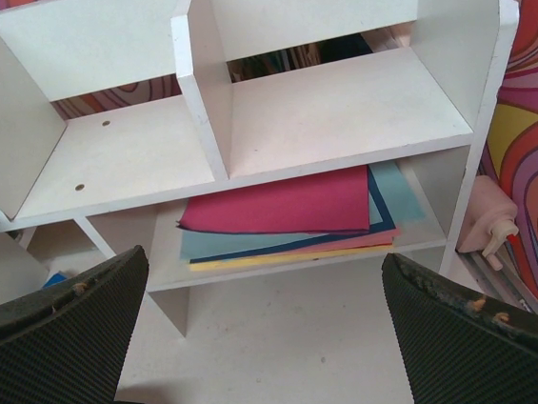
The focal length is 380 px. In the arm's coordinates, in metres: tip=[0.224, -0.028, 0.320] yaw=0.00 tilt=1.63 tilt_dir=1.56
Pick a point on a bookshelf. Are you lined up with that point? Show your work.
Bookshelf: pixel (115, 172)
Where the gripper would land, going straight down: (291, 337)
Offset right in the picture ≈ -0.148 m
Offset up in the picture ≈ 0.159 m
Picture right, in the arm's axes = (cos(yaw), sin(yaw)) = (cos(0.00), sin(0.00)) = (1.000, 0.000)
Picture up, in the arm's axes = (-sin(yaw), cos(yaw)) = (0.000, 1.000)
Move = offset right × picture right + offset up × picture up = -0.148 × (1.000, 0.000) + 0.159 × (0.000, 1.000) = (-0.148, 0.159) m
New position = tip + move = (0.224, -0.028) + (-0.148, 0.159) = (0.076, 0.131) m
Length of the move = √((-0.148)² + 0.159²) = 0.217 m
Lined up (within 0.02 m)? 0.217 ≥ 0.02, so no
